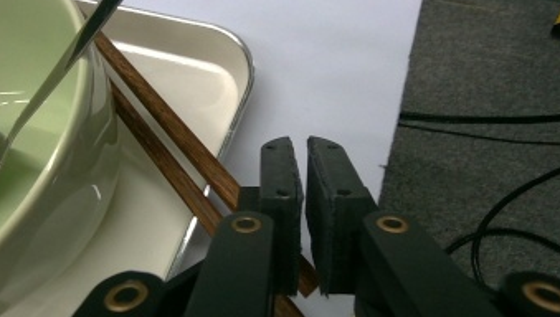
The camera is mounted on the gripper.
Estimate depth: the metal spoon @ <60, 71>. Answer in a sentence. I'd estimate 9.0cm.
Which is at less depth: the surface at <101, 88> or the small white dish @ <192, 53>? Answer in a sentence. The closer one is the surface at <101, 88>.
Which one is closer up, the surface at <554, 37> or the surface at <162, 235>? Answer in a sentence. The surface at <162, 235> is closer to the camera.
